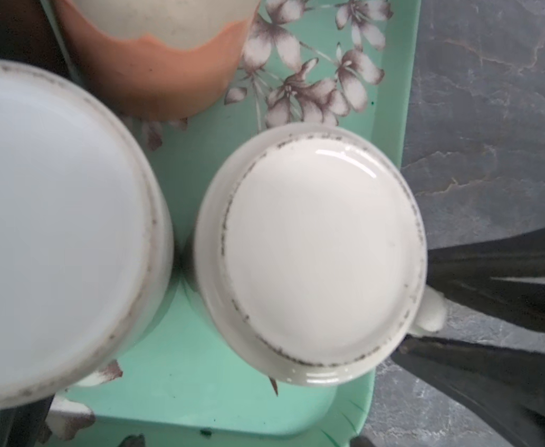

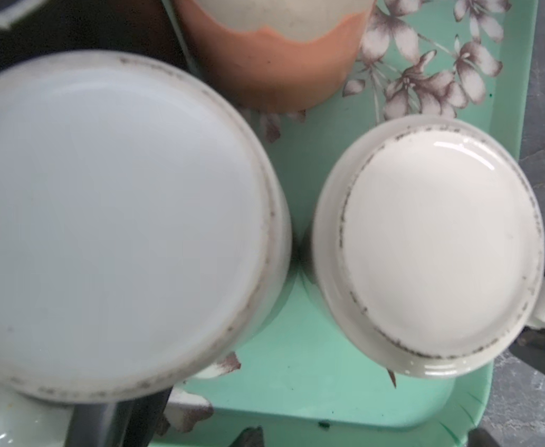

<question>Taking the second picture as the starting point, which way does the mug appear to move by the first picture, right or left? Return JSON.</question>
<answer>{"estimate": "left"}</answer>
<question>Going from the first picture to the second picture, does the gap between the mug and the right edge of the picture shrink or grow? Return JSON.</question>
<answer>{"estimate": "shrink"}</answer>
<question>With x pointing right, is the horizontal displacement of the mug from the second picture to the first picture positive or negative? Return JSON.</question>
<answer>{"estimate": "negative"}</answer>
